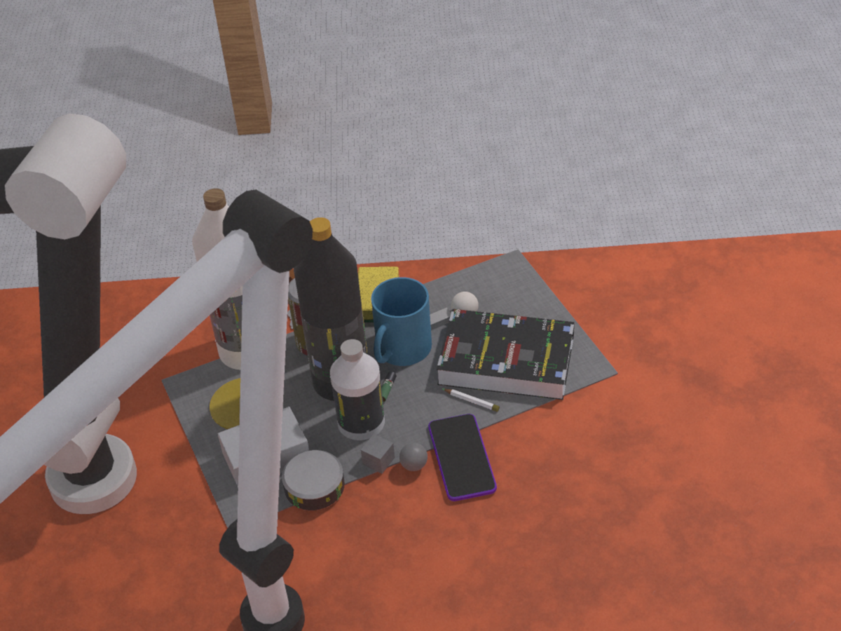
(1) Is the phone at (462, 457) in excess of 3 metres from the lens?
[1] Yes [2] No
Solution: [2] No
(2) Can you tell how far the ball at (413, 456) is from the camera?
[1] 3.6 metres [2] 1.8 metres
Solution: [2] 1.8 metres
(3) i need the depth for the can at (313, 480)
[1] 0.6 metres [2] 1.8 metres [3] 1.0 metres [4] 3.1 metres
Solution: [2] 1.8 metres
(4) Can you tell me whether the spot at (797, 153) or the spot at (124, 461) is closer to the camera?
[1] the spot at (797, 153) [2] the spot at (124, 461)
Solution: [2] the spot at (124, 461)
